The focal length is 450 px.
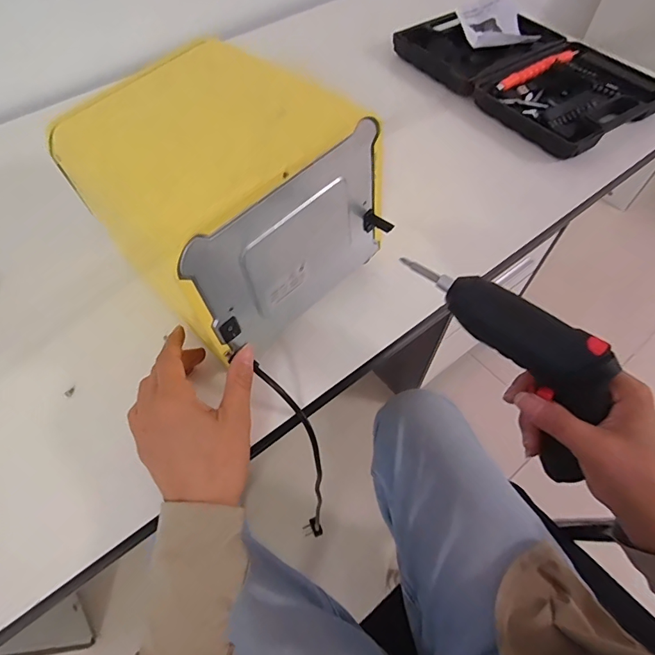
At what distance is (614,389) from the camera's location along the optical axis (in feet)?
1.052

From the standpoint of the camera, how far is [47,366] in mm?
398

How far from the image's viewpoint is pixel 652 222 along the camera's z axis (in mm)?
1690

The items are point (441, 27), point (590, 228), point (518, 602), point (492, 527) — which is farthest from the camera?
point (590, 228)

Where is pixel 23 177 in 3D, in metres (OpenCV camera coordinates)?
(-0.388, -0.191, 0.540)

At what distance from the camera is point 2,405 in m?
0.378

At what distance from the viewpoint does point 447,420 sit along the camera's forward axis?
658 millimetres

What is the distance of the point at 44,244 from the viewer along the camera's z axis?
1.440 ft

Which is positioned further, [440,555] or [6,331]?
[440,555]

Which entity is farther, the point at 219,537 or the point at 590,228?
the point at 590,228

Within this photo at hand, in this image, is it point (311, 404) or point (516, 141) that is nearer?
point (311, 404)

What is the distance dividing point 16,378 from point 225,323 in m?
0.220

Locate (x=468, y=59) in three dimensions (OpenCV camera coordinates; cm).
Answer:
(22.0, -42.0, 69.5)

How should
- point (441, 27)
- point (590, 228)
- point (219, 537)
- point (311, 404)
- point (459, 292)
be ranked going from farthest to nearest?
point (590, 228) > point (441, 27) > point (311, 404) > point (459, 292) > point (219, 537)

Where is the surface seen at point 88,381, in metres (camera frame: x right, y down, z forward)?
(-0.215, 0.048, 0.391)

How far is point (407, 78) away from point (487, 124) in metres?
0.155

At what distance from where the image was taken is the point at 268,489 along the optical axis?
1.025 m

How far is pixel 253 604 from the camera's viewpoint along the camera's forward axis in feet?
1.648

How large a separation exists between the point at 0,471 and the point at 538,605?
52.7cm

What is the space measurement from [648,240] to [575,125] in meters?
1.475

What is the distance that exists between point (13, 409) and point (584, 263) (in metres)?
2.023

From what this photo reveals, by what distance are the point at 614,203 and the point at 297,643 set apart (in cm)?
181.0

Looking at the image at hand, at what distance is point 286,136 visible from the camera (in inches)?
11.68
